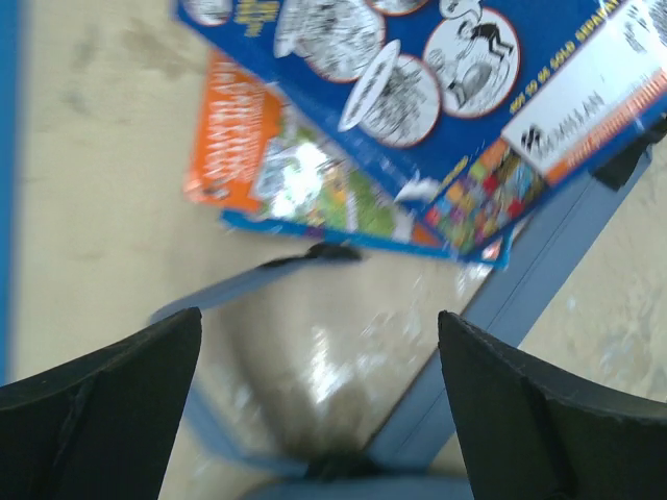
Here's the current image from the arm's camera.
The picture puts the point at (x=224, y=135) at a depth of 25.5 centimetres.
The picture puts the point at (x=113, y=36) at a depth of 31.0 centimetres.
The depth of the point at (x=32, y=433) is 6.6 centimetres.
The camera's distance to the point at (x=415, y=314) is greater than its distance to the point at (x=486, y=380) by 20.1 centimetres.
The depth of the point at (x=96, y=133) is 31.7 centimetres.
In camera coordinates, the point at (x=217, y=109) has a depth of 25.5 centimetres.
